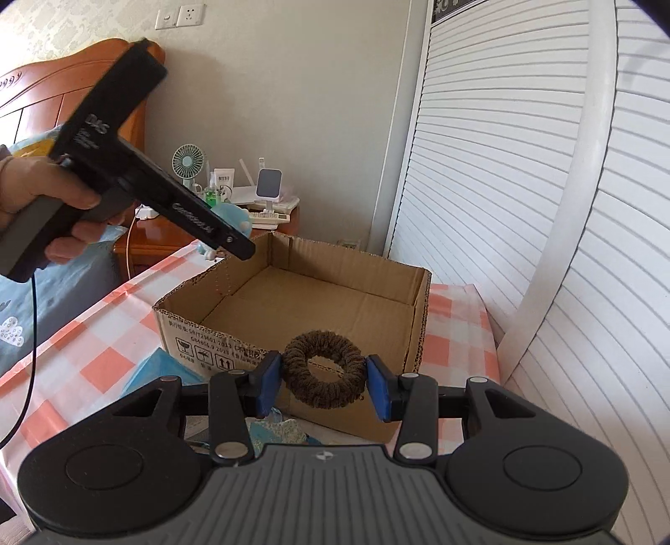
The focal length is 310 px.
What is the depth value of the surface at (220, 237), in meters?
roughly 0.212 m
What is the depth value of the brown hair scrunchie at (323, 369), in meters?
roughly 0.235 m
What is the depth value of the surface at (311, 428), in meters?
roughly 0.277 m
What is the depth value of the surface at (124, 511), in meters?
roughly 0.033 m
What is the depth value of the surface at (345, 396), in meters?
roughly 0.127 m
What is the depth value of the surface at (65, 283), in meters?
roughly 0.537 m
